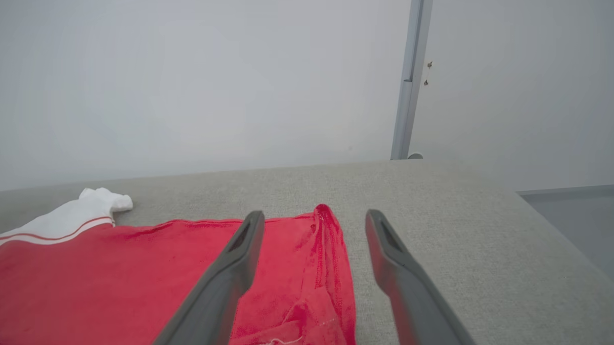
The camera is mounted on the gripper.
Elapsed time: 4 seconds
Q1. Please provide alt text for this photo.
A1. Two dark gripper fingers extend over red fabric on a grey surface, with a white piece of cloth at the left and a pale wall behind.

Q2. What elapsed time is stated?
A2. The stated elapsed time is 4 seconds.

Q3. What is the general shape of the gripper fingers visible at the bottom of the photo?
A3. Long, narrow and tapered

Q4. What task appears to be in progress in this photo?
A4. The gripper appears to be handling or preparing to handle fabric laid on a flat surface.

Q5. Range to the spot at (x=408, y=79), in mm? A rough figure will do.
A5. 553

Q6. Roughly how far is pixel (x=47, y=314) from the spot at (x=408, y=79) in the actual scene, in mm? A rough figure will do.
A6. 672

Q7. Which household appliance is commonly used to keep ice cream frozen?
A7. A freezer

